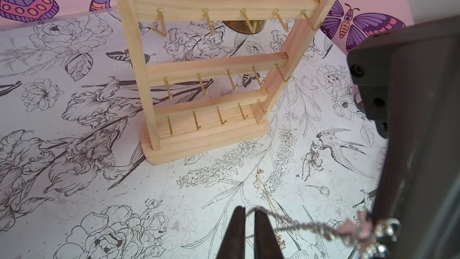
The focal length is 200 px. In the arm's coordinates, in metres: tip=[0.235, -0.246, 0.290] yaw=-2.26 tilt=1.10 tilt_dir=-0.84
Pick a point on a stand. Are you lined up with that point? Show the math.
Stand: at (219, 5)
Going straight down, the gripper lands at: (201, 243)
Error right in the image ≈ -0.028 m (measured in the arm's xy plane; from this camera angle, the point appears right of the landing spot)
Error up in the image ≈ 0.171 m
Image right, in the arm's axes = (cos(yaw), sin(yaw)) = (cos(-2.26), sin(-2.26)) = (-0.636, -0.772)
Image up, in the arm's axes = (-sin(yaw), cos(yaw)) = (0.772, -0.636)
Move = error right × image right + error up × image up = -0.028 × (-0.636, -0.772) + 0.171 × (0.772, -0.636) = (0.150, -0.087) m
Goal = tip + move = (0.235, -0.246) + (0.150, -0.087) = (0.385, -0.333) m
Length of the move = √(0.150² + (-0.087)²) = 0.173 m
Lined up (within 0.02 m)? 0.173 ≥ 0.02, so no
